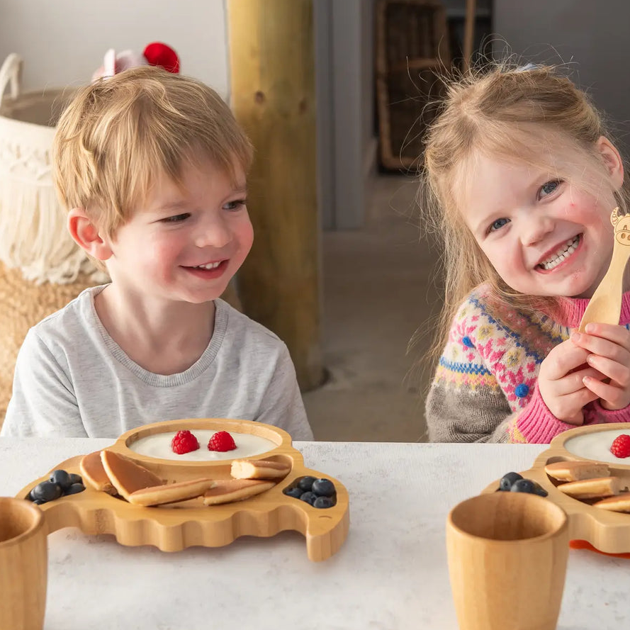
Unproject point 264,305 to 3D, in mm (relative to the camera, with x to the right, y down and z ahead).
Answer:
(-130, -24, 2569)

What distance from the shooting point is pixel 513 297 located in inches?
51.9

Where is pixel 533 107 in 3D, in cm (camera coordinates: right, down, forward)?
(27, -25, 124)

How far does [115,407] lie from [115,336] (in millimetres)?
95

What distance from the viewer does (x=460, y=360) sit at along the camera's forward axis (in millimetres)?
1324

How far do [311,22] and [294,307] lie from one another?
708 mm

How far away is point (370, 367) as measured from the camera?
2.97 metres

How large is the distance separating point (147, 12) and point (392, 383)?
1.22 meters

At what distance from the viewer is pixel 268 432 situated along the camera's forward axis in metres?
0.91

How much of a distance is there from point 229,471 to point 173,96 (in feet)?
1.75

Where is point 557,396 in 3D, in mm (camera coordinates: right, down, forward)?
(264, 89, 1091)

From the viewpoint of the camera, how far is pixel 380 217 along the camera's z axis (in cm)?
448

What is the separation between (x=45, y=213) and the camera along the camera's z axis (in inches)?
81.4

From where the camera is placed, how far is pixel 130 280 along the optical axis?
1.27 metres

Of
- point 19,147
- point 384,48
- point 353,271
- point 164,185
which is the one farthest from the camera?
point 384,48

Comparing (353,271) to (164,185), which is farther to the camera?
(353,271)

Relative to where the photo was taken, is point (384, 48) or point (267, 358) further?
point (384, 48)

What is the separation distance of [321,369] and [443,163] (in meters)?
1.57

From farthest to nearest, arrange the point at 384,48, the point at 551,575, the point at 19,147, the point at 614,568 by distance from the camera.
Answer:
1. the point at 384,48
2. the point at 19,147
3. the point at 614,568
4. the point at 551,575

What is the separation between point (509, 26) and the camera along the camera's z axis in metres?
4.78

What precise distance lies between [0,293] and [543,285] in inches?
52.7

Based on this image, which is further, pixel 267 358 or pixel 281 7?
pixel 281 7

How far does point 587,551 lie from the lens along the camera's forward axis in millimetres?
767
